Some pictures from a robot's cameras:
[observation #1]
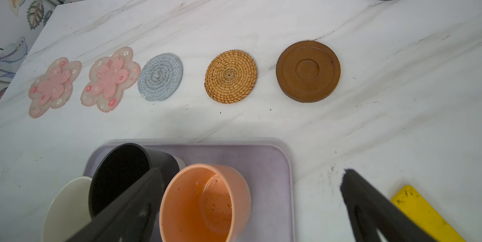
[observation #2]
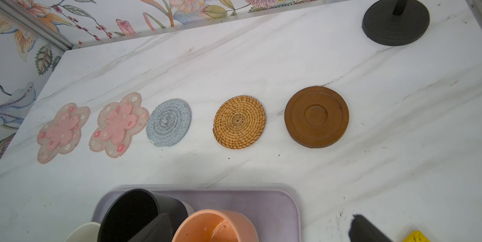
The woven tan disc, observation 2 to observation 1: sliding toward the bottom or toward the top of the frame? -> Toward the top.
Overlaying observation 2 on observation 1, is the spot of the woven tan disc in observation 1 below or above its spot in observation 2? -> Above.
